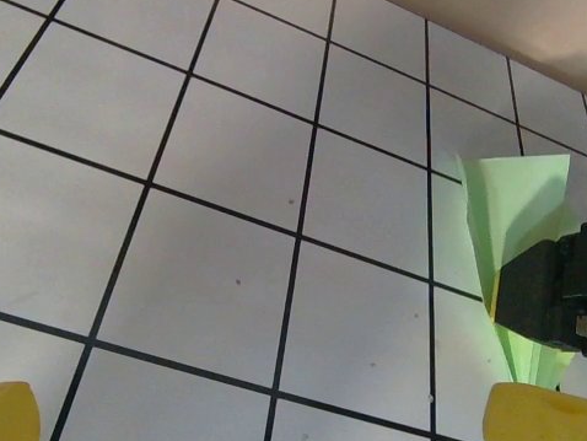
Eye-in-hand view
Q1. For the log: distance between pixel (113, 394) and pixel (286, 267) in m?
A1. ~0.123 m

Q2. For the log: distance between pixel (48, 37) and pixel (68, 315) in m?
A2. ~0.191 m

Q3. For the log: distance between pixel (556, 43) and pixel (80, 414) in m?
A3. ~0.572 m

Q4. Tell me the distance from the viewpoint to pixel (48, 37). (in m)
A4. ~0.309 m

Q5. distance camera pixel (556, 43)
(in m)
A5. ~0.542 m

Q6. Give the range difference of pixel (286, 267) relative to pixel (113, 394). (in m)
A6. ~0.074 m

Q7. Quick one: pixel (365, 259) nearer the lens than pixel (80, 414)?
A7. no

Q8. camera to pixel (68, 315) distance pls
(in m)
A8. ~0.233 m

